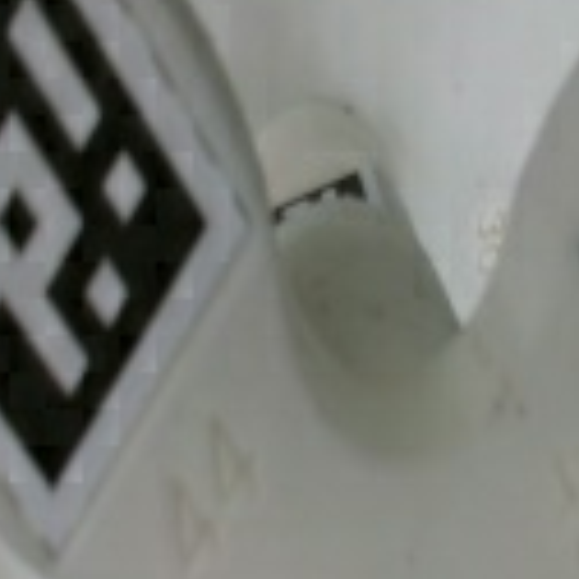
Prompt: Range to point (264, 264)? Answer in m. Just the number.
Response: 0.069

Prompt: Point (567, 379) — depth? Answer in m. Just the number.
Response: 0.071

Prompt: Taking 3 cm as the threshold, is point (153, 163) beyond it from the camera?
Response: yes

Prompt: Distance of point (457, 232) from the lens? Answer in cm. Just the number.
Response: 17.6

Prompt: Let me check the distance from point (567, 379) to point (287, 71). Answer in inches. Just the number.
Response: 4.2

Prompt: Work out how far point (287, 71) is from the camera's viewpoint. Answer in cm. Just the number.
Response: 16.8

